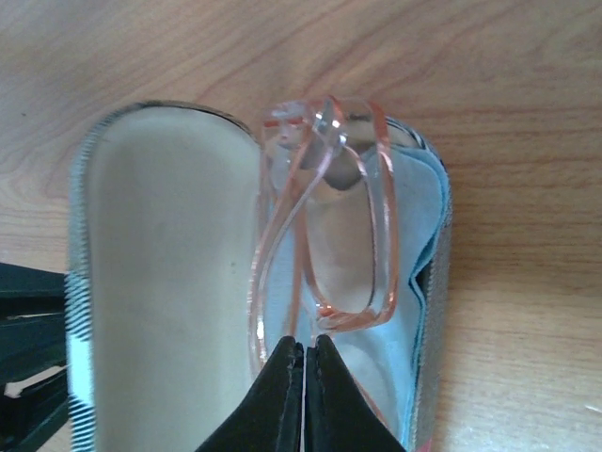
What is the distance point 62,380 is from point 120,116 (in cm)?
9.9

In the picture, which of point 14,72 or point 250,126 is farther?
point 14,72

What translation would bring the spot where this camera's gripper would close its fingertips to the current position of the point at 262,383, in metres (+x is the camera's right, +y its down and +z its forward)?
(-0.008, -0.004, -0.029)

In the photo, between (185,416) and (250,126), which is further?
(250,126)

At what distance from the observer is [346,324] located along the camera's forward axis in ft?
0.381

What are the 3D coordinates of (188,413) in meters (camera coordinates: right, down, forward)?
(-0.035, 0.060, 0.115)

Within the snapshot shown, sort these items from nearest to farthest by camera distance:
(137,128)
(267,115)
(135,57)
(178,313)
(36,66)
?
(137,128) < (178,313) < (267,115) < (135,57) < (36,66)

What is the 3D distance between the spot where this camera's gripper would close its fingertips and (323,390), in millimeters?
32

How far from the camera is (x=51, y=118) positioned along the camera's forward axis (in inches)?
9.11

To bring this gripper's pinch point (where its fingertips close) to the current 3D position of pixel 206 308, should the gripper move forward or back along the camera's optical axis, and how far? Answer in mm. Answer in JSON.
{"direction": "forward", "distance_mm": 25}

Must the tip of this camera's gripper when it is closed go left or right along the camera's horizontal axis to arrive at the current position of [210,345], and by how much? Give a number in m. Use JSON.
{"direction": "left", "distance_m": 0.031}

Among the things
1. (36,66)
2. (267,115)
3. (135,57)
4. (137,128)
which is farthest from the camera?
(36,66)

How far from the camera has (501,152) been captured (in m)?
0.099

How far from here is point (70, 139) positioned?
8.73 inches

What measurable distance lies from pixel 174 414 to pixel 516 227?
0.372ft

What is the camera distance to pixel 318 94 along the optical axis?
0.127 m

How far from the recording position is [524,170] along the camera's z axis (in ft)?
0.318

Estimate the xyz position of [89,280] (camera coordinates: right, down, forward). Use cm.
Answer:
(-5.1, 1.3, 8.8)

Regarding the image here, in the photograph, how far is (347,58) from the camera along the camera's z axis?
0.395 ft

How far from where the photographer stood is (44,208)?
0.822 feet

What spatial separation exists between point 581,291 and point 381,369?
59 millimetres

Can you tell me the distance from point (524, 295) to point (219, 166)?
0.315 feet

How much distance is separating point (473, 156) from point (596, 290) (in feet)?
0.149

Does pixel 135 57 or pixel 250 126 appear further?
pixel 135 57

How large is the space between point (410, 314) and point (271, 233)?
2.06 inches

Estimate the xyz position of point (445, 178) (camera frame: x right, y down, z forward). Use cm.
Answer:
(4.1, -1.3, 10.4)

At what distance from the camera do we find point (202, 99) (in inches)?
6.21
